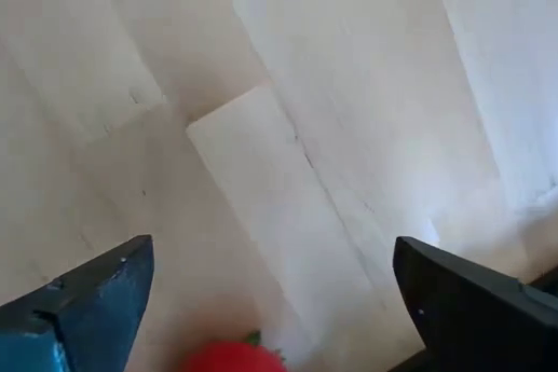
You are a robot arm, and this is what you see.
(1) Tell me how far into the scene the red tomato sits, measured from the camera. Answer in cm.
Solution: ~15.9 cm
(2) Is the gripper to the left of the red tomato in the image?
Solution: no
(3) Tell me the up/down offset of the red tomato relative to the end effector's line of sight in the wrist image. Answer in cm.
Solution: down by 7.4 cm
